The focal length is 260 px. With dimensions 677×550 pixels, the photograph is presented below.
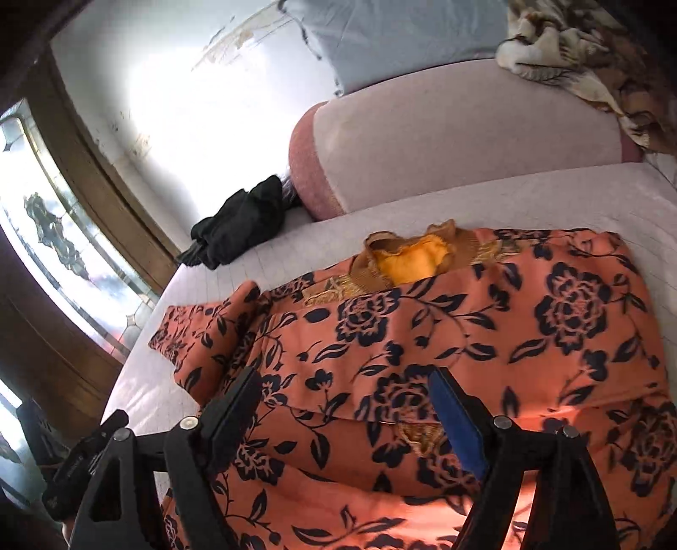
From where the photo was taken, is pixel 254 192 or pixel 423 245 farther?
pixel 254 192

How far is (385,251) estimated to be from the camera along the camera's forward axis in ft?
0.99

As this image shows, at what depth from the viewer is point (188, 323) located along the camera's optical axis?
16.73 inches

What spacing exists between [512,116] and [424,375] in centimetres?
43.3

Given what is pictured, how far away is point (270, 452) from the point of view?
0.19 m

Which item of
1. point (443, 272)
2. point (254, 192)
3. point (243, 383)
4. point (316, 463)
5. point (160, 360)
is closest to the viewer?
point (243, 383)

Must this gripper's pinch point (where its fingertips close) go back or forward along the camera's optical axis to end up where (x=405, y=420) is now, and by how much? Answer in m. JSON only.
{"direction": "forward", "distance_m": 0.031}

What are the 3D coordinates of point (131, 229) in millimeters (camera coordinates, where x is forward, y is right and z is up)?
(849, -937, 304)

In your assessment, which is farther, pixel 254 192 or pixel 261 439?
pixel 254 192

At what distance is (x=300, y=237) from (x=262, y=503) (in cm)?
42.3

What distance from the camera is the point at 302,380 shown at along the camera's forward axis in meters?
0.23

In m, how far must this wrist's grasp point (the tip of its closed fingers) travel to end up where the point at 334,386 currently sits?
0.09

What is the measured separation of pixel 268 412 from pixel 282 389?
0.087 ft

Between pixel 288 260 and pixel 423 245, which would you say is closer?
pixel 423 245

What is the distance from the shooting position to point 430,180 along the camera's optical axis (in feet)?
1.32

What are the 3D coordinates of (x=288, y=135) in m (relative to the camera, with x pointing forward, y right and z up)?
(0.685, -0.170, 0.503)

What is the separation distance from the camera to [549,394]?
0.12 m

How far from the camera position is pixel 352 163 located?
0.43m

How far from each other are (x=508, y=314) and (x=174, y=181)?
4.047 feet

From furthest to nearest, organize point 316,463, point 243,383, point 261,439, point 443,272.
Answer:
point 443,272
point 261,439
point 316,463
point 243,383

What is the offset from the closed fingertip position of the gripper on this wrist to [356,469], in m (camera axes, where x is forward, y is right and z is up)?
(0.025, 0.009, -0.083)

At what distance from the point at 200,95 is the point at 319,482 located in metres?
1.03

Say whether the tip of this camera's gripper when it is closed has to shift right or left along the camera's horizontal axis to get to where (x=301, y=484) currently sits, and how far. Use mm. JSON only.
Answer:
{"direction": "left", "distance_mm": 29}

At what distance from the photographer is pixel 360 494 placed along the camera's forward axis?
124 millimetres

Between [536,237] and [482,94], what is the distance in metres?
0.29

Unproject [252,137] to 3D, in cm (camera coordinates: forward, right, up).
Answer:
(70.7, -29.7, 52.8)

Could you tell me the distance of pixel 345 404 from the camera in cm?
19.1
